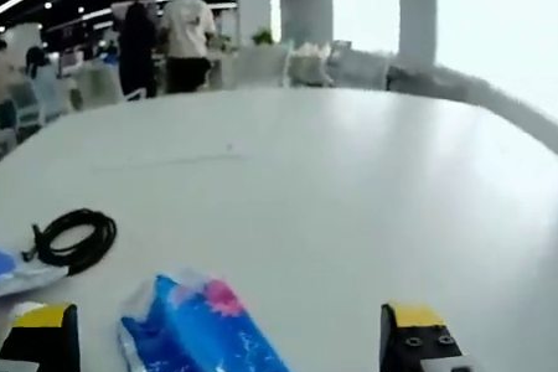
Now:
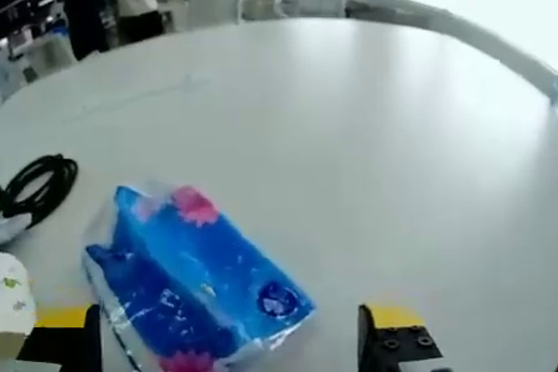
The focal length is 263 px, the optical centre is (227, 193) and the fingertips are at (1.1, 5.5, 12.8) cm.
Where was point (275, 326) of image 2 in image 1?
out of view
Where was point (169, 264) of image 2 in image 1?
[193, 347]
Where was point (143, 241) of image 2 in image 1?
[174, 323]
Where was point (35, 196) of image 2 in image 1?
[71, 248]
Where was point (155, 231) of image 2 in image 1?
[185, 316]
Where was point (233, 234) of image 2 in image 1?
[252, 330]
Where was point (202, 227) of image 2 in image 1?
[226, 318]
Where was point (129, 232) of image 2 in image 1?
[163, 314]
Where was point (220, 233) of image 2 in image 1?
[240, 326]
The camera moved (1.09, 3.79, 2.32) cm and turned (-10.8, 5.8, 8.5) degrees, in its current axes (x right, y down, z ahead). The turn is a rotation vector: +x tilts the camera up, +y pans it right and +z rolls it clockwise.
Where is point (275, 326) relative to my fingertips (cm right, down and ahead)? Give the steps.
Same point in image 1: out of view, so can't triangulate
Estimated depth: about 10.7 cm
Right of the camera: about 2.2 cm
Down from the camera: about 6.1 cm
Offset = (right, down, depth) - fingertips = (2.2, 6.1, 10.7) - (1.1, 5.5, 12.8) = (1.1, 0.6, -2.1) cm
Is that point where the fingertips would close? yes
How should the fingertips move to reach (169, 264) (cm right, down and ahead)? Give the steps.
Same point in image 1: (193, 347)
Lens distortion: too large to triangulate
Estimated depth: about 13.4 cm
Right of the camera: about -3.1 cm
Down from the camera: about 3.8 cm
Offset = (right, down, depth) - fingertips = (-3.1, 3.8, 13.4) - (1.1, 5.5, 12.8) = (-4.2, -1.7, 0.6) cm
Is that point where the fingertips would close? maybe
